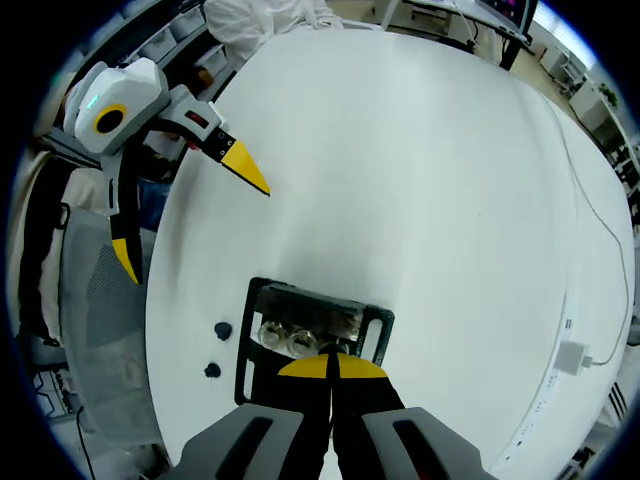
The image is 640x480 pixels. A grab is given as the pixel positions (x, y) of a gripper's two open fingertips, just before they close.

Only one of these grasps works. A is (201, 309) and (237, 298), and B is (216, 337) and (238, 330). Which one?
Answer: B

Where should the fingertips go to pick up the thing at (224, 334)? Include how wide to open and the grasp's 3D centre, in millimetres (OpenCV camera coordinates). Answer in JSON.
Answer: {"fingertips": [[213, 331], [239, 329]], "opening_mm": 36, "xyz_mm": [-109, 78, 192]}

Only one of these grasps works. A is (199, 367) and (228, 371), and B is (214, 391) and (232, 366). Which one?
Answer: A

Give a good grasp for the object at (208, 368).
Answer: [[203, 368], [225, 373]]

